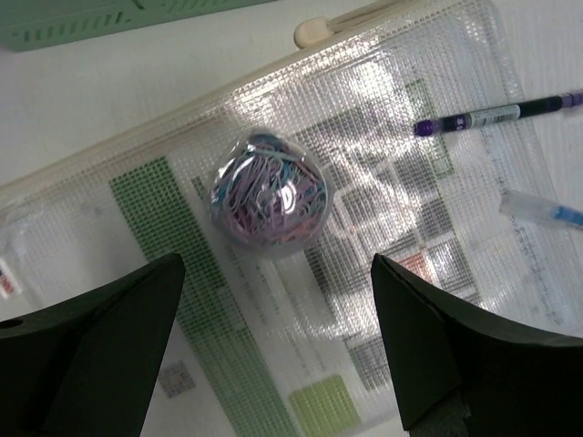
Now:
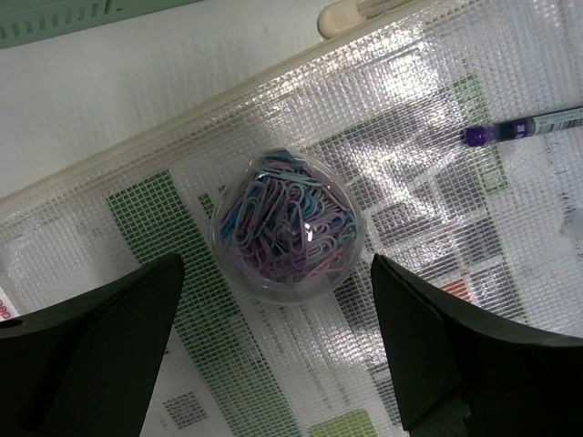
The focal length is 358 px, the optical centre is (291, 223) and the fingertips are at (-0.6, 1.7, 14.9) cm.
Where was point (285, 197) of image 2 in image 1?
[267, 170]
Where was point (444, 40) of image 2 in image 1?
[396, 51]
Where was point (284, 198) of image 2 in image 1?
[266, 171]
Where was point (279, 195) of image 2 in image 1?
[262, 169]
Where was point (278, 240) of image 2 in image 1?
[261, 207]
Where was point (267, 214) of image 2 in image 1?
[252, 184]
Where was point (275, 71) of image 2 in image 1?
[259, 73]
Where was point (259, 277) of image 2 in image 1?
[245, 239]
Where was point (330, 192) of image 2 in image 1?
[305, 167]
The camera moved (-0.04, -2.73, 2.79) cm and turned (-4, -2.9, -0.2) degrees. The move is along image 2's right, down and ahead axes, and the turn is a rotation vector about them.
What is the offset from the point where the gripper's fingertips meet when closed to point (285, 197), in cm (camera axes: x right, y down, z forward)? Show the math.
Match in image 1: (267, 170)
Lens distortion: small
With the camera's turn undone = (267, 170) rotated by (4, 2.9, 0.2) degrees = (285, 144)
Shift in y = 144 - 197 = -53 px
Pixels from centre = 144 - 223 = -79 px
Depth = (focal length * move down - pixels from centre * move ahead) / shift = (358 * (-2.73) - (-79) * 2.79) / (-53) = (-977.34 - (-220.41)) / (-53) = -756.93 / (-53) = 14.3 cm
Right of the camera = (x - centre x) * depth / focal length = (285 - 291) * 14.3 / 358 = -0.2 cm
Down from the camera = (y - centre y) * depth / focal length = (197 - 223) * 14.3 / 358 = -1.0 cm
From the fingertips = (right, down, depth) - fingertips = (-0.2, -1.0, 14.3) - (-0.6, 1.7, 14.9) = (0.4, -2.7, -0.6) cm
Between the fingers? no
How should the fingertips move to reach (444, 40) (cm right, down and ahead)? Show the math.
Match in image 1: (396, 51)
Lens distortion: small
With the camera's turn undone = (396, 51) rotated by (4, 2.9, 0.2) degrees = (421, 16)
Shift in y = 16 - 40 = -24 px
Pixels from centre = 16 - 223 = -207 px
Depth = (focal length * move down - pixels from centre * move ahead) / shift = (358 * (-2.73) - (-207) * 2.79) / (-24) = (-977.34 - (-577.53)) / (-24) = -399.81 / (-24) = 16.7 cm
Right of the camera: about 7.2 cm
Down from the camera: about -8.7 cm
From the fingertips = (right, down, depth) - fingertips = (7.2, -8.7, 16.7) - (-0.6, 1.7, 14.9) = (7.8, -10.4, 1.8) cm
Between the fingers? no
